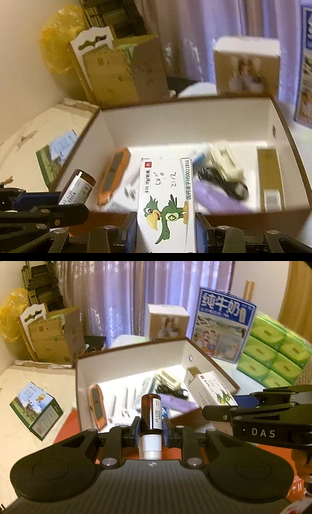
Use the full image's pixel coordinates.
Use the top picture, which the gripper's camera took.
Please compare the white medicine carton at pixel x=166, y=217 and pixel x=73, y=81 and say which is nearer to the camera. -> The white medicine carton at pixel x=166, y=217 is closer to the camera.
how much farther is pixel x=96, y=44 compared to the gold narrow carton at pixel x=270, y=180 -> Roughly 44.7 in farther from the camera.
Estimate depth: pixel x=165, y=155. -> Approximately 18.3 in.
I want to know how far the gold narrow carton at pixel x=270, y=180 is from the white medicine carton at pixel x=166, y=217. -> The distance is about 9.0 in.
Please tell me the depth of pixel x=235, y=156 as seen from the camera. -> It's roughly 16.6 in from the lens.
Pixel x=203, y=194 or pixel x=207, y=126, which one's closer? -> Pixel x=203, y=194 is closer.
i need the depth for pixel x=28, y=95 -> Close to 57.9 in.
